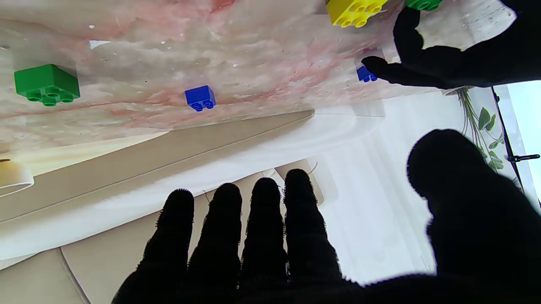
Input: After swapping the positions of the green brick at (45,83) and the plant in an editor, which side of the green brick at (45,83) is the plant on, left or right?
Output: left
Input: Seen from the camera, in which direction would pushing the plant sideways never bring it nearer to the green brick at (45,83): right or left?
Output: right
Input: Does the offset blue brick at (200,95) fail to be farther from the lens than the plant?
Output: yes
